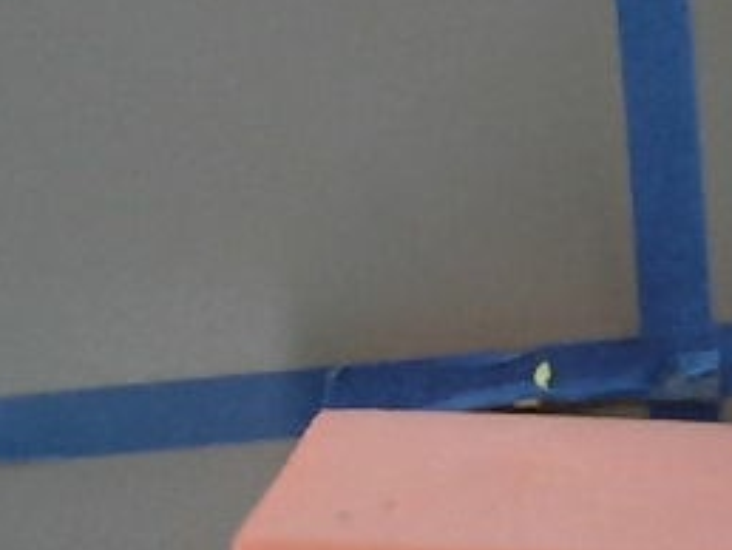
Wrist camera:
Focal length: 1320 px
Operator: If you measured straight from the surface at (429,18) to the surface at (432,49) with a ruler, what would you get?
Robot: 0.4cm
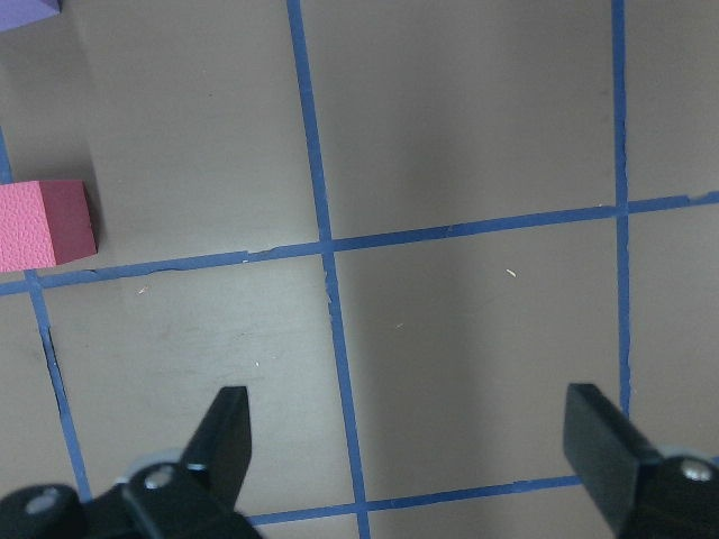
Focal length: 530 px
Operator: If you measured straight from the surface at (694,453) to the surface at (452,446) with a ruler, what would you get?
A: 14.3cm
B: 9.4cm
C: 33.2cm
D: 21.8cm
Robot: D: 21.8cm
